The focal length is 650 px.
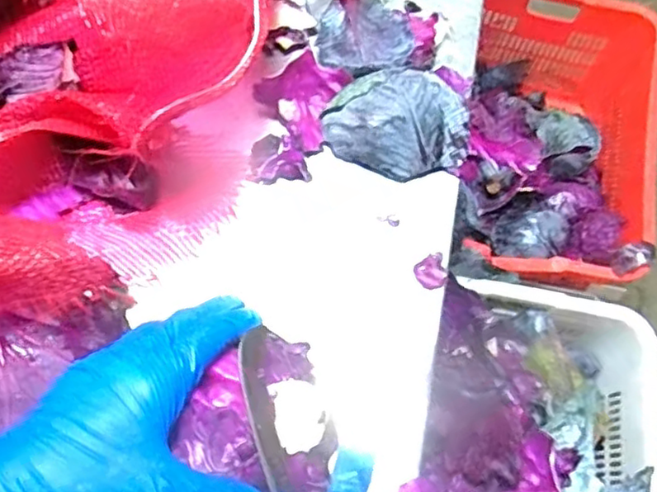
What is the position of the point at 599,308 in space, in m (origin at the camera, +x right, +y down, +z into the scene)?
(0.421, 0.097, 1.008)

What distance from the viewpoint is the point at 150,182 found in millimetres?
508

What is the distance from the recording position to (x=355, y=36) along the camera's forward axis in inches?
22.34

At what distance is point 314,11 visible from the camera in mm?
579

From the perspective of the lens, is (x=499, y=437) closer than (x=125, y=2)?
No

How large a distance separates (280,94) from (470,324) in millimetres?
567

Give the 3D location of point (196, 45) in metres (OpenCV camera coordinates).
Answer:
(-0.083, -0.125, 0.405)

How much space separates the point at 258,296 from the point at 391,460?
152mm

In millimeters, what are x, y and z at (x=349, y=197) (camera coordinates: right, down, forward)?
(17, -38, 515)

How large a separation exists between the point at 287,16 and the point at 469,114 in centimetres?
17.9

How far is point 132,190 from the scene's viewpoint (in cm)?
50.3

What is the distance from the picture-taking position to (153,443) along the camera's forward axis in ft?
0.96

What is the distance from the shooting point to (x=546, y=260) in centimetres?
104.7

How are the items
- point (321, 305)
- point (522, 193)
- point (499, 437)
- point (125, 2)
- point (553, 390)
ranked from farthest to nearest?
point (522, 193) > point (553, 390) > point (499, 437) > point (321, 305) > point (125, 2)

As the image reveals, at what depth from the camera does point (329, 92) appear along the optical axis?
539mm

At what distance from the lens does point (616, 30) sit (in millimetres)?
1241

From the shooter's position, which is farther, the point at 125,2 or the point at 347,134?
the point at 347,134

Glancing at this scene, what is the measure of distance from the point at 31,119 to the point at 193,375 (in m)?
0.24

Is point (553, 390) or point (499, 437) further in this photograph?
point (553, 390)

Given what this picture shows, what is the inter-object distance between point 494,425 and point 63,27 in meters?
0.63

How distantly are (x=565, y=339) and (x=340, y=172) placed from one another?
2.392 ft

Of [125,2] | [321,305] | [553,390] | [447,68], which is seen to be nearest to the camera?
[125,2]

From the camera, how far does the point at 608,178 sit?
4.159ft
